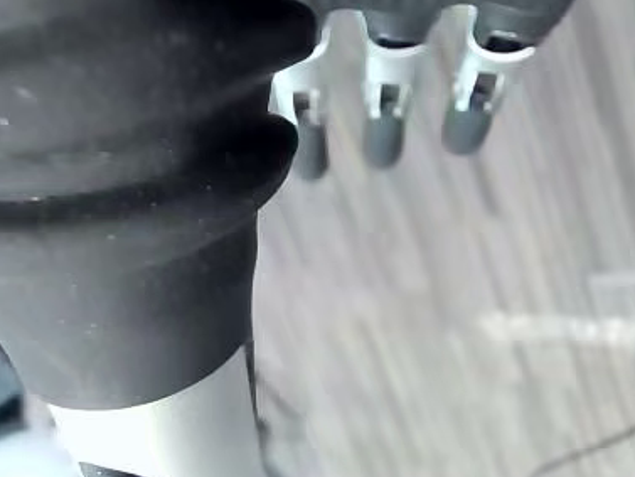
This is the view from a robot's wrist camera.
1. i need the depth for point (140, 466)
7.4 cm
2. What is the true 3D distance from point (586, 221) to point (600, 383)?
29.8 cm
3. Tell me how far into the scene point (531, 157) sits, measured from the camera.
76.9 cm
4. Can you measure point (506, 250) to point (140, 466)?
88.2 cm
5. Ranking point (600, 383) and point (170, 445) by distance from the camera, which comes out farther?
Point (600, 383)
